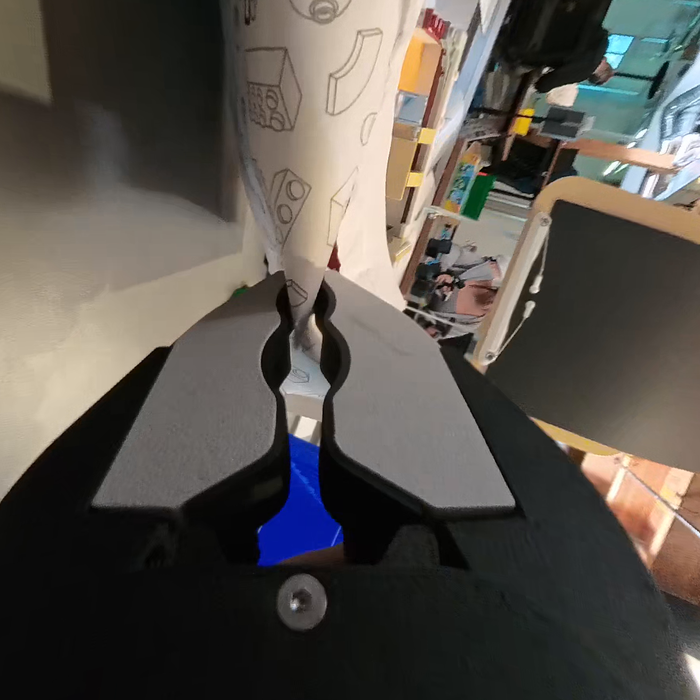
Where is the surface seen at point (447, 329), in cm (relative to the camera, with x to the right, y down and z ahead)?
(50.2, -12.3, 235.5)

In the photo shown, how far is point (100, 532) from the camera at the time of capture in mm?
61

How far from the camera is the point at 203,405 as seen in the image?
8.0cm

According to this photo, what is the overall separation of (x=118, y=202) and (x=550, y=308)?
0.577 m

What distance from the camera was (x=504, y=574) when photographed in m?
0.061

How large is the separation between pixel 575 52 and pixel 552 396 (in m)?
3.805

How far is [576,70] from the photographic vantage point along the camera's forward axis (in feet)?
11.121

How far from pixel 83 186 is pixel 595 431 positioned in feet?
2.184

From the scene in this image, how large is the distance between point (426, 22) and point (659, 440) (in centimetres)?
65.8

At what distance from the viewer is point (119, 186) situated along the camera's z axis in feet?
0.451

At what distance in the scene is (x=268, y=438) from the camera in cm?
7.5

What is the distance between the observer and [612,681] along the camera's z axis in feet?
0.166

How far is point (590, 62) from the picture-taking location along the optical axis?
131.03 inches

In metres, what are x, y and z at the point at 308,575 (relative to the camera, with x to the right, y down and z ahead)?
(-0.006, 0.027, 0.055)

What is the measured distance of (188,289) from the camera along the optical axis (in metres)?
0.198

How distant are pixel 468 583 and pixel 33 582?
0.055 meters

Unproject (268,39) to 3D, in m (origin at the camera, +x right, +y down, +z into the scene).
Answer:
(-0.017, -0.064, 0.080)

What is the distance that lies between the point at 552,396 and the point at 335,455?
0.609 m
